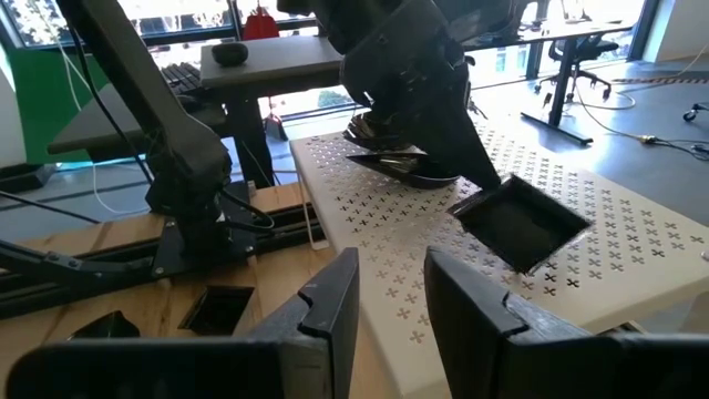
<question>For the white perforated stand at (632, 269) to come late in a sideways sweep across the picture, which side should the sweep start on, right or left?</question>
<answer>Left.</answer>
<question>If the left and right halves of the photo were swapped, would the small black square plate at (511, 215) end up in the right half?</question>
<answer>No.</answer>
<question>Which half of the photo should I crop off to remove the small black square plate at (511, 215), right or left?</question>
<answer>Right.</answer>
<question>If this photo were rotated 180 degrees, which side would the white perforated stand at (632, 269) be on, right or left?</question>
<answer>Left.</answer>
